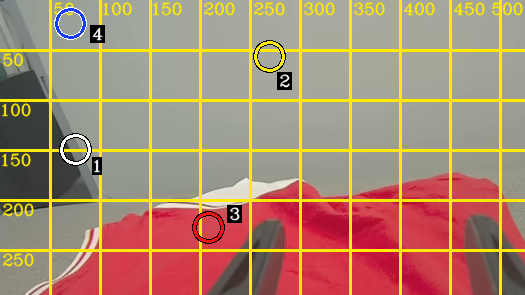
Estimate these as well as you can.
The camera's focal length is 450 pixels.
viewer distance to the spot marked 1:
1.058 metres
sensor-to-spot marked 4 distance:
0.938 metres
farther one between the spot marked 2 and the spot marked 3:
the spot marked 2
